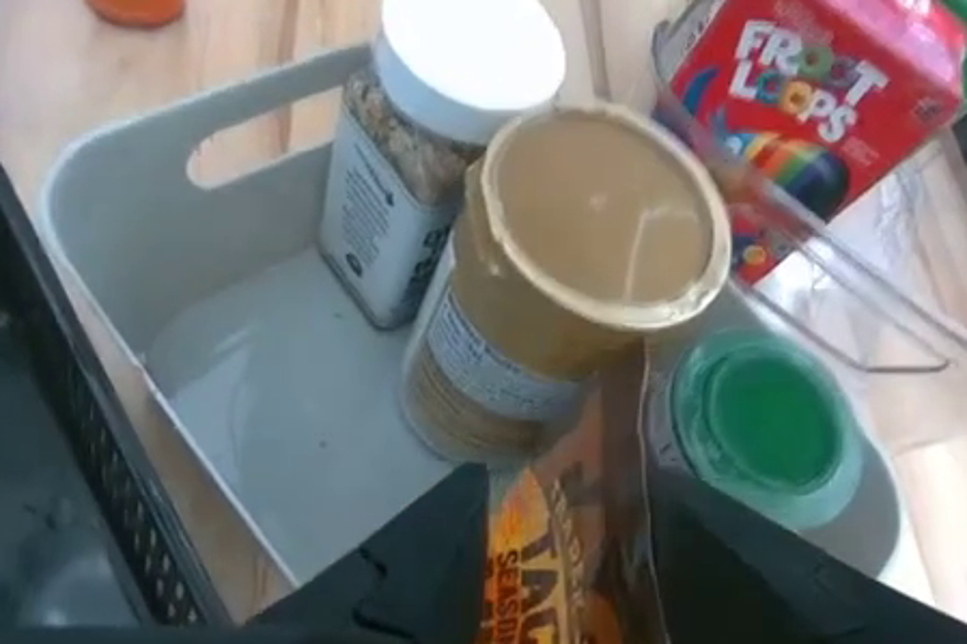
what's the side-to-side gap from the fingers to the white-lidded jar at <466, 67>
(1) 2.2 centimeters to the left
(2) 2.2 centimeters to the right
1
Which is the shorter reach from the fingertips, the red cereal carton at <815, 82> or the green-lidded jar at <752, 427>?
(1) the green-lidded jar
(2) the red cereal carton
1
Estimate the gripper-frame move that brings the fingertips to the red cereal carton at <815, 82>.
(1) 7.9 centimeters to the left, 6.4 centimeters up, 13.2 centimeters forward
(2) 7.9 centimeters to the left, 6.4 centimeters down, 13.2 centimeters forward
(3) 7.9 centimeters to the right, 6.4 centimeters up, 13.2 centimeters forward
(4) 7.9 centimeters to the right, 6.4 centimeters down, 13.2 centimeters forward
3
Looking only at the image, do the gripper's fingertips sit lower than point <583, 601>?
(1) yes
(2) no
2
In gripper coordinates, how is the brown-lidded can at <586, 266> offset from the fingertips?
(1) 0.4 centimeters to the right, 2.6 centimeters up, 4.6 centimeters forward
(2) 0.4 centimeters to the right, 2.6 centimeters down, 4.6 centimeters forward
1
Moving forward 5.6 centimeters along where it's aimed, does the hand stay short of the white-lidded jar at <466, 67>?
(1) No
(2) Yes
2
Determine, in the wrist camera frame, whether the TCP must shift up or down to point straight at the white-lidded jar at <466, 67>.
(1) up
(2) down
1
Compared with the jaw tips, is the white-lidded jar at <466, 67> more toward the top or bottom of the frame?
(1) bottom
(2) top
2
